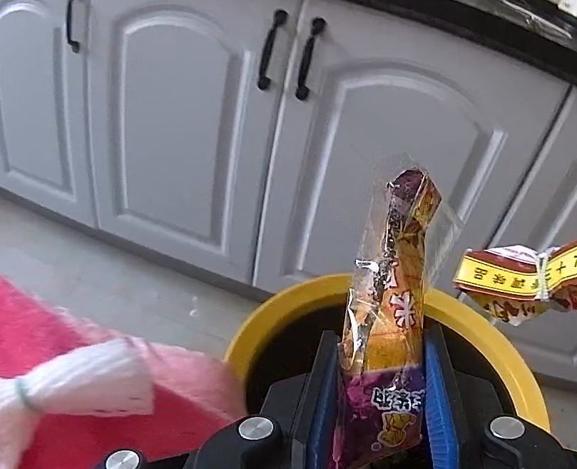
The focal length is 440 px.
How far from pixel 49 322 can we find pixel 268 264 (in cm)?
62.8

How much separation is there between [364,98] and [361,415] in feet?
1.87

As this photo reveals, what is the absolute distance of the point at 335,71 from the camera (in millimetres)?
600

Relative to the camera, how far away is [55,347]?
242mm

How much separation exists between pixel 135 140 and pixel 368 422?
793 millimetres

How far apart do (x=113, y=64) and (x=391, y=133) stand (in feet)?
1.66

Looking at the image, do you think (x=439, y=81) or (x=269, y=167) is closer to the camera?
(x=439, y=81)

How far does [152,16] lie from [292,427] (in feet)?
2.33

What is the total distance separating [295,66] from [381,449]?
0.59 metres

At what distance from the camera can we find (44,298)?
0.93 m

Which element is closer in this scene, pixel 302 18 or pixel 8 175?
pixel 302 18

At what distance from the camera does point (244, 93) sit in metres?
0.67

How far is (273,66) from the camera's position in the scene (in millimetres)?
624

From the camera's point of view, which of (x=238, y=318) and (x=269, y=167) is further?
(x=238, y=318)

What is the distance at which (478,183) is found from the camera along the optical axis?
0.63 metres

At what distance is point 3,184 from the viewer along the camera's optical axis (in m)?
1.03

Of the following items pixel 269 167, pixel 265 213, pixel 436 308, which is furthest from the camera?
pixel 265 213

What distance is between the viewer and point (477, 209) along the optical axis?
0.66 metres

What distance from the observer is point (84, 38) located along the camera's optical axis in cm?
69.3

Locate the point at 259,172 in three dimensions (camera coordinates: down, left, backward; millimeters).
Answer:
(-105, 50, -748)

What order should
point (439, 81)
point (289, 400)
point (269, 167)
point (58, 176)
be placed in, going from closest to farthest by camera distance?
point (289, 400) → point (439, 81) → point (269, 167) → point (58, 176)

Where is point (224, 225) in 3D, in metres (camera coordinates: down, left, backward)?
(-0.017, 0.126, -0.851)

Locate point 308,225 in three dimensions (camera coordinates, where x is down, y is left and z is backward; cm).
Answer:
(-1.5, -3.5, -78.5)
